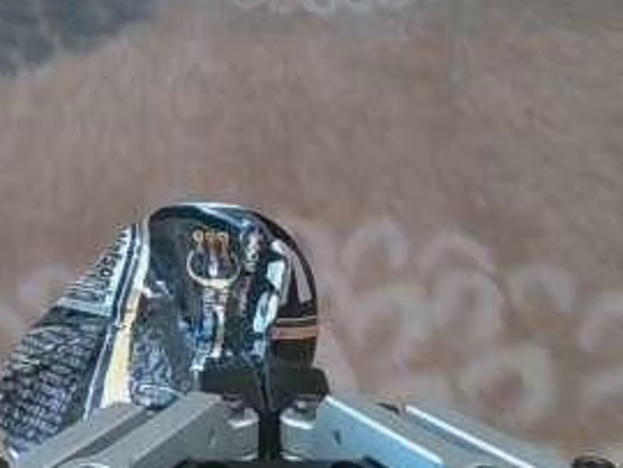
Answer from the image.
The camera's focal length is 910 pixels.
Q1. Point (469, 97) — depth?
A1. The camera is 62.4 centimeters from point (469, 97).

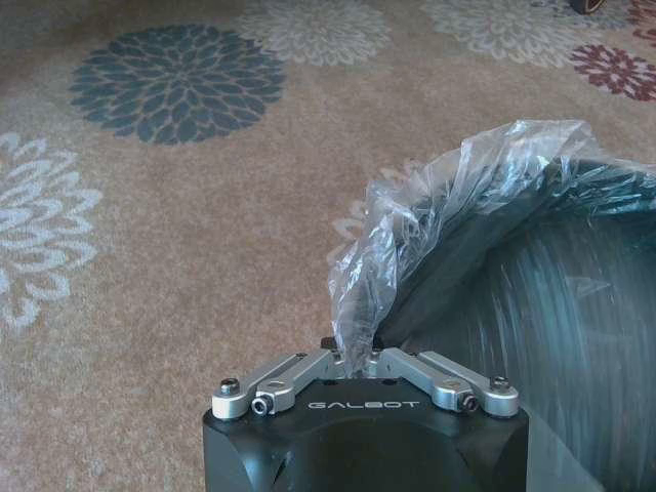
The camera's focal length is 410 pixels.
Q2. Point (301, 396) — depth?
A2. The camera is 13.6 centimeters from point (301, 396).

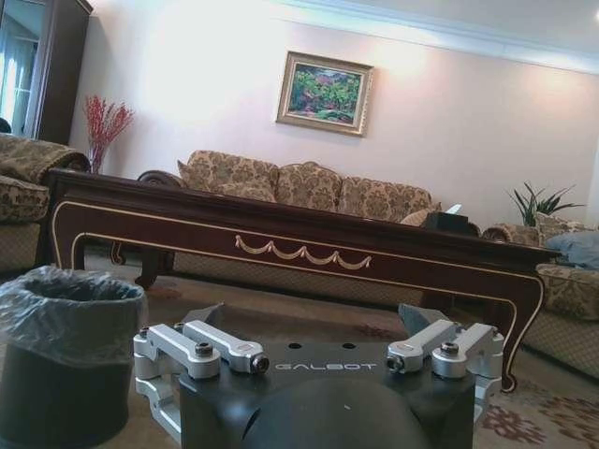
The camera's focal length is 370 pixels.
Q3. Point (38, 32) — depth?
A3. The camera is 282.9 centimeters from point (38, 32).

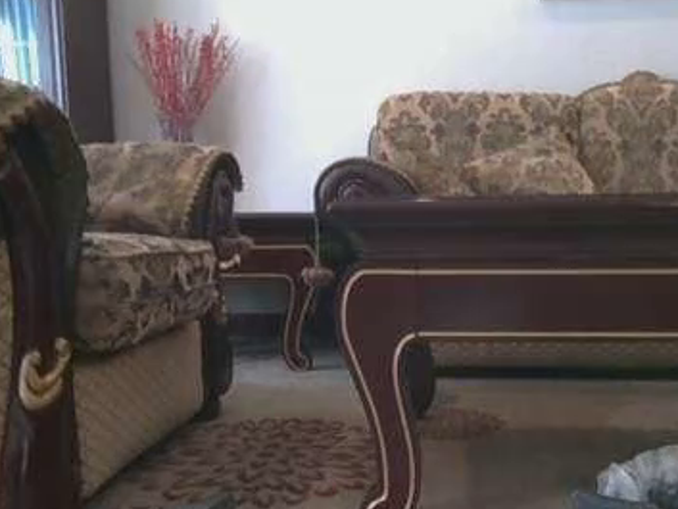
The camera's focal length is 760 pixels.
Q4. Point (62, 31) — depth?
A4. The camera is 289.3 centimeters from point (62, 31).

